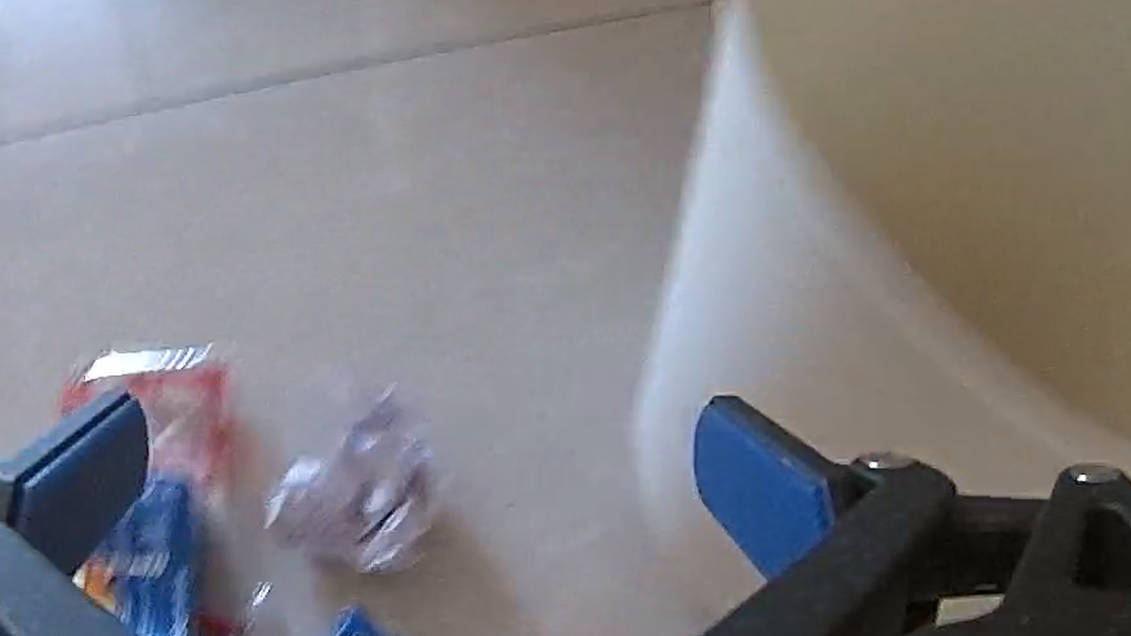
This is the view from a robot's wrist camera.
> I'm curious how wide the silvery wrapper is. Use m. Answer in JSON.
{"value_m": 0.069}
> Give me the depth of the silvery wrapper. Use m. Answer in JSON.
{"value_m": 0.390}
